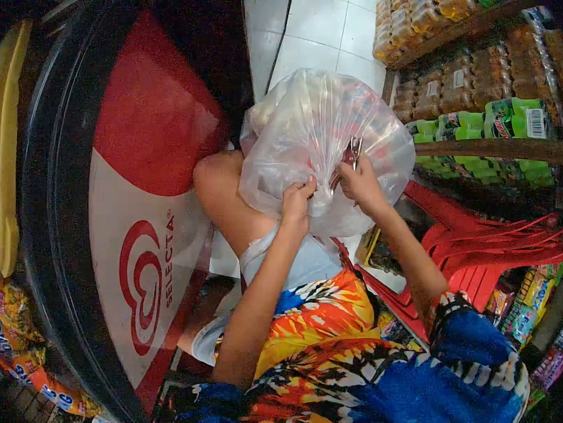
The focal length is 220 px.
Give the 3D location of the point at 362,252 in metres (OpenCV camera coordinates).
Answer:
(0.377, 0.191, 0.948)

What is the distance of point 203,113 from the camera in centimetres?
44.7

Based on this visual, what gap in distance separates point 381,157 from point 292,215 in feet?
0.773

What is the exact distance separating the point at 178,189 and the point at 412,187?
0.867 metres

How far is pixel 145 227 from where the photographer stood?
25.4cm

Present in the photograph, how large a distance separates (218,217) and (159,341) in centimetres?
29.1

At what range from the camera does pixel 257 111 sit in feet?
1.600

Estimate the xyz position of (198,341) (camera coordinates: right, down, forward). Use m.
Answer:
(-0.219, 0.337, 0.461)

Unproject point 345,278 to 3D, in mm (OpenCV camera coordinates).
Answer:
(120, 125, 379)

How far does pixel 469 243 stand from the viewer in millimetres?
472

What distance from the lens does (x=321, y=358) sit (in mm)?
200

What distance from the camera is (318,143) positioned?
40.9cm

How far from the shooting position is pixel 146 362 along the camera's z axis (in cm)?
24.9

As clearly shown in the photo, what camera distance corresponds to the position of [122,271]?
0.662ft

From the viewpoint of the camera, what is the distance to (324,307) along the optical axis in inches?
12.98
